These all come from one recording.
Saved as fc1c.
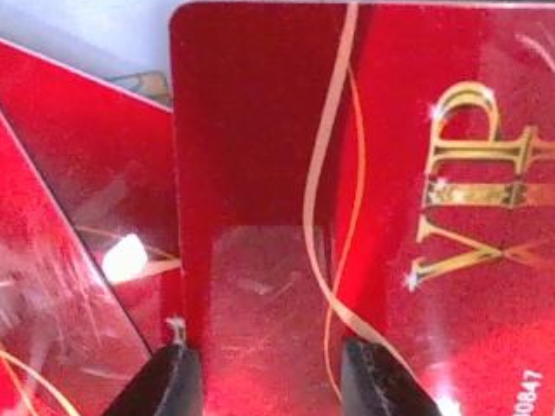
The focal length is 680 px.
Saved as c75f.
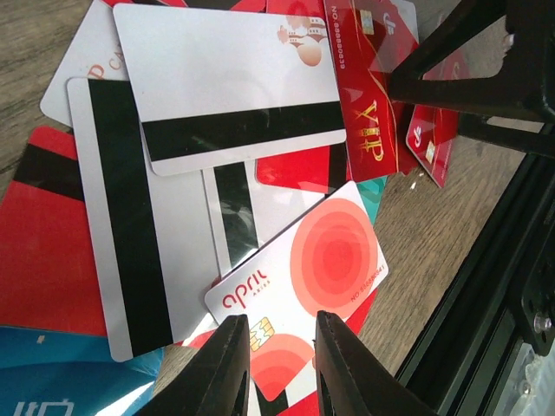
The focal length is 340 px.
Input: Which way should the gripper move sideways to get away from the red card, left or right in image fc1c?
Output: left
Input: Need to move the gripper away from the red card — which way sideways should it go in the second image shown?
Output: right
